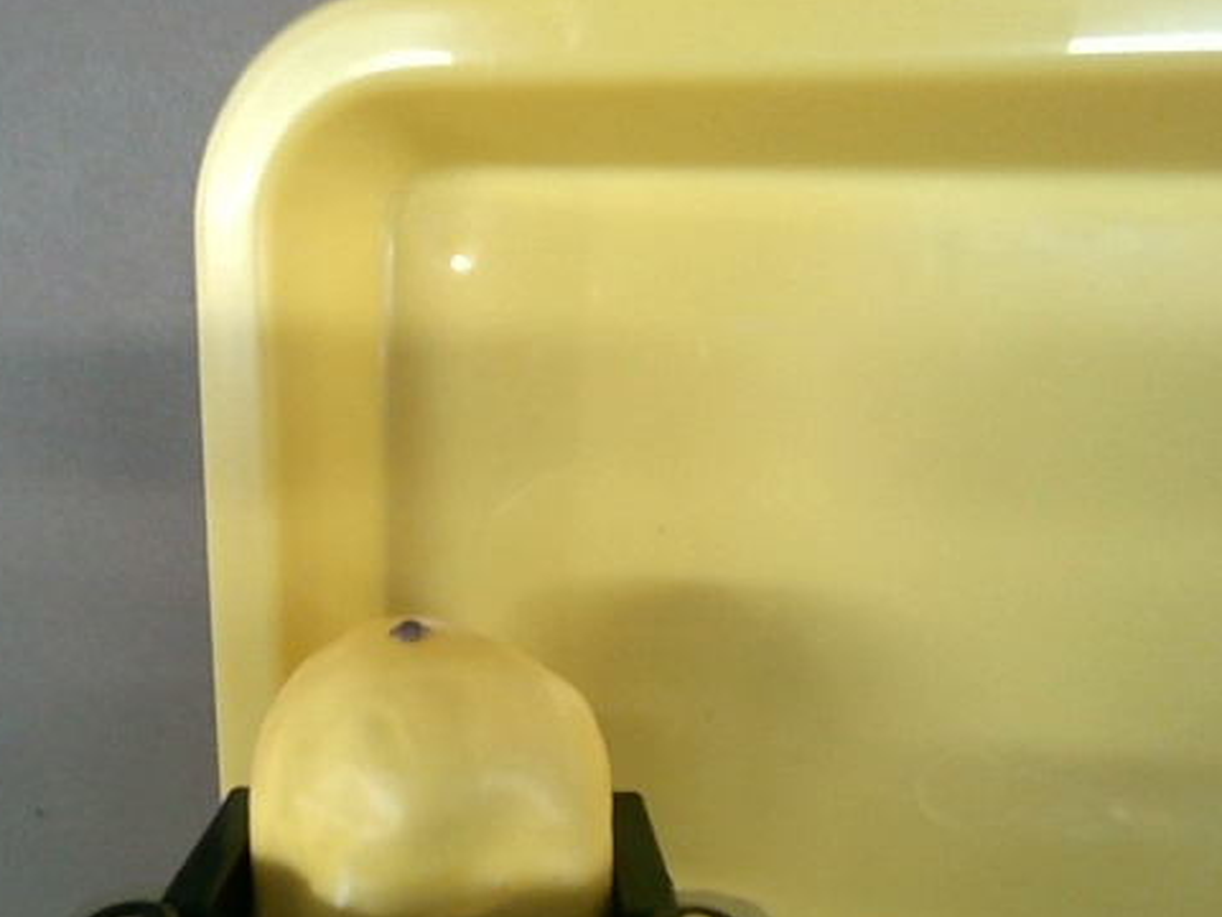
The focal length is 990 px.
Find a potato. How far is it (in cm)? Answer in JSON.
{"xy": [421, 844], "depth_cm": 11.6}
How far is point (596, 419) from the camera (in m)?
0.196
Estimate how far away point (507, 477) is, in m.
0.204
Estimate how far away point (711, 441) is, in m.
0.190
